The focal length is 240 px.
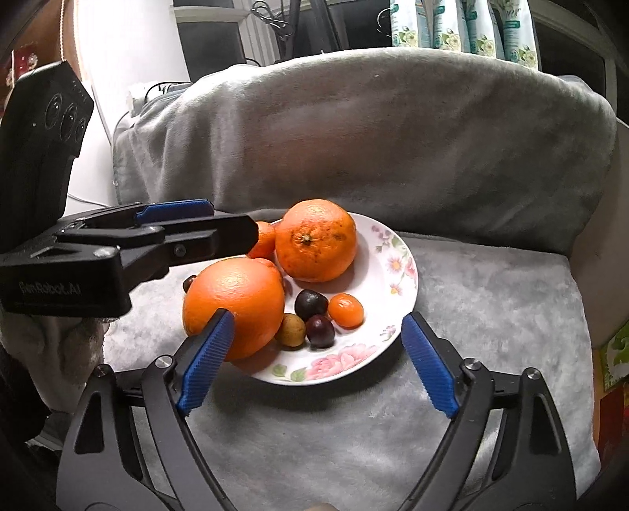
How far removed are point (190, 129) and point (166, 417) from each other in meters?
0.331

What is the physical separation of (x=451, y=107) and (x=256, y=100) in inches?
7.41

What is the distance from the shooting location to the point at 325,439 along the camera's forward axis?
119 mm

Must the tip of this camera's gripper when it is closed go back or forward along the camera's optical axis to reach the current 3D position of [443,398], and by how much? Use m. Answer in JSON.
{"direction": "back", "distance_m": 0.067}

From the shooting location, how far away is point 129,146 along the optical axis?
355 mm

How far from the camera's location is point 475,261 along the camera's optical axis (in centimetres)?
20.3

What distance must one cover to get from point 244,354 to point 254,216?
23.4cm

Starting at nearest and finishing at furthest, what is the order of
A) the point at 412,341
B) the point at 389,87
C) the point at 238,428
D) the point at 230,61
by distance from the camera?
the point at 412,341
the point at 238,428
the point at 389,87
the point at 230,61

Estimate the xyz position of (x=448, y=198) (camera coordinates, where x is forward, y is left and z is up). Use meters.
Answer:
(0.211, -0.131, 0.050)

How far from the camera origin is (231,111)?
0.752 ft

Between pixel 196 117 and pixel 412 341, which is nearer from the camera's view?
pixel 412 341

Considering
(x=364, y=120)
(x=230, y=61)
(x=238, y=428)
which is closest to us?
(x=238, y=428)

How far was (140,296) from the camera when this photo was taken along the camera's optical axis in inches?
9.95

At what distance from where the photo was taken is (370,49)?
15.8 cm

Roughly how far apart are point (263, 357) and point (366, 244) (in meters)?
0.135

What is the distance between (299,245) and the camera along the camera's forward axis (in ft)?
0.626

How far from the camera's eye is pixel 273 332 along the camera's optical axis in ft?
0.477

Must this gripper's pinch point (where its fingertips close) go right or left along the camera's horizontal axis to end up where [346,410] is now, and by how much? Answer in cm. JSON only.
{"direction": "right", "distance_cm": 1.9}

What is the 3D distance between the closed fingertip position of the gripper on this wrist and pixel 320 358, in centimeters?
4.4

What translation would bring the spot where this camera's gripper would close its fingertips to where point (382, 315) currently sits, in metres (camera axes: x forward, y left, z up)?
(0.036, -0.047, -0.012)

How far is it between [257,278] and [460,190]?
0.653ft

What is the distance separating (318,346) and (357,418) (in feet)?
0.197

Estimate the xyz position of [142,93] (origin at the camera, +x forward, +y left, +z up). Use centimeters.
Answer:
(28.4, 31.3, 27.9)

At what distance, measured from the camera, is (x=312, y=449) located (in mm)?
115

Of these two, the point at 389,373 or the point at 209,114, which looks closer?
the point at 389,373

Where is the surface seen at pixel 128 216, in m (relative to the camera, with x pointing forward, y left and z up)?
(0.123, 0.123, 0.021)
